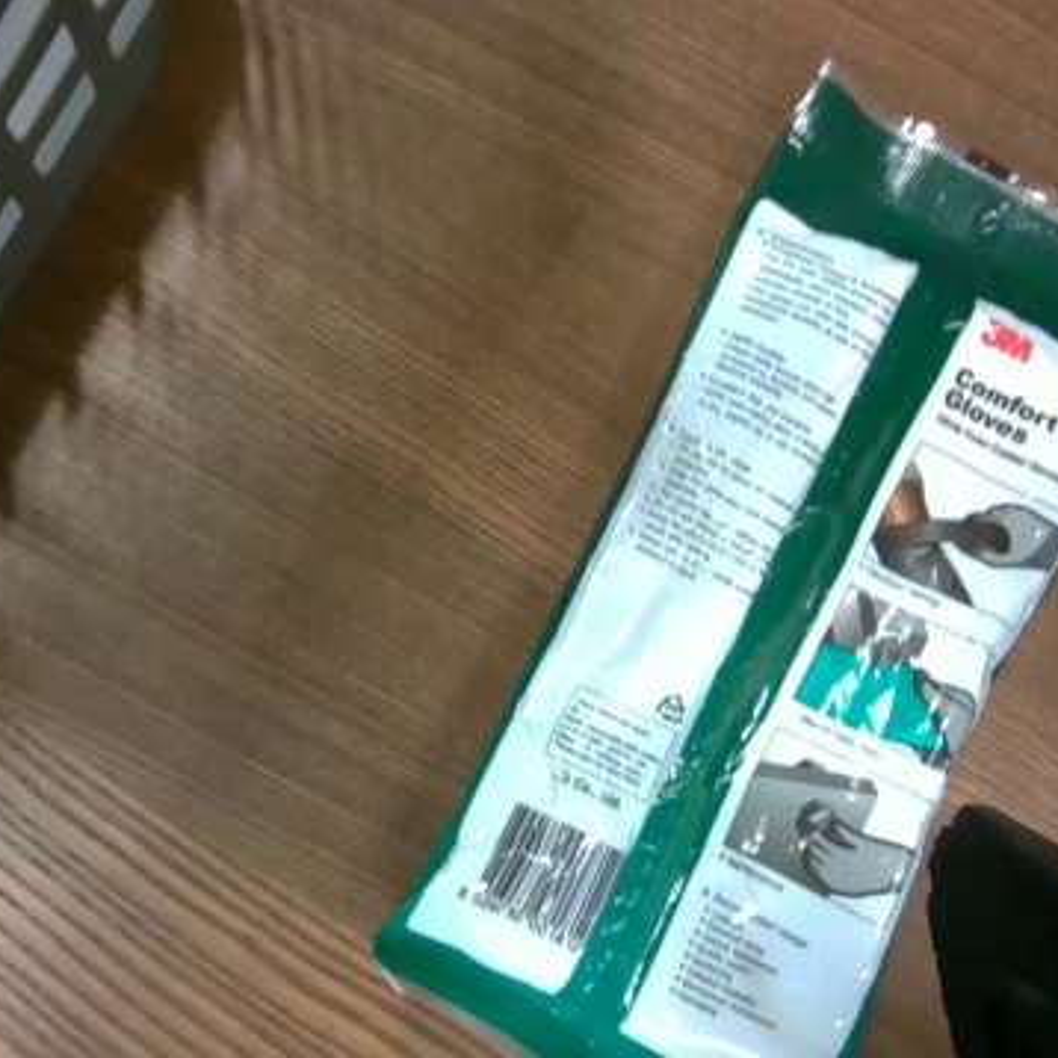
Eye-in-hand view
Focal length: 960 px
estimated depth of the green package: 270 mm.
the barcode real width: 34 mm.
